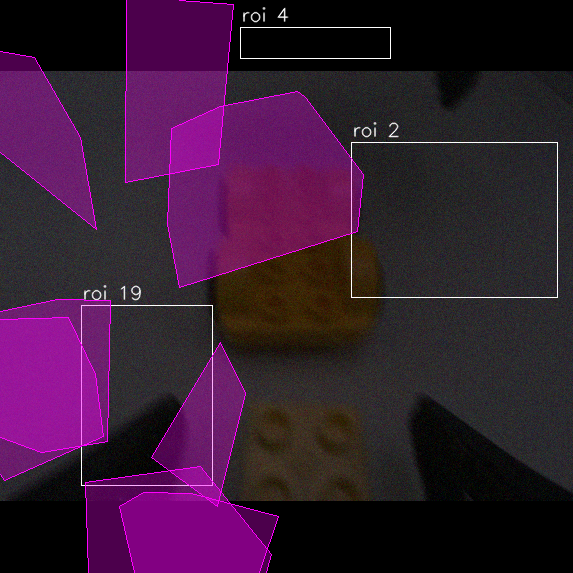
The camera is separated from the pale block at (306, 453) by 91 mm.
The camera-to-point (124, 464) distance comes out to 63 mm.
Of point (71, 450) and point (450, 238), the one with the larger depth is point (450, 238).
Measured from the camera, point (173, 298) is 146 mm away.
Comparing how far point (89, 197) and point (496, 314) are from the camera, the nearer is point (496, 314).
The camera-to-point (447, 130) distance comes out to 264 mm.
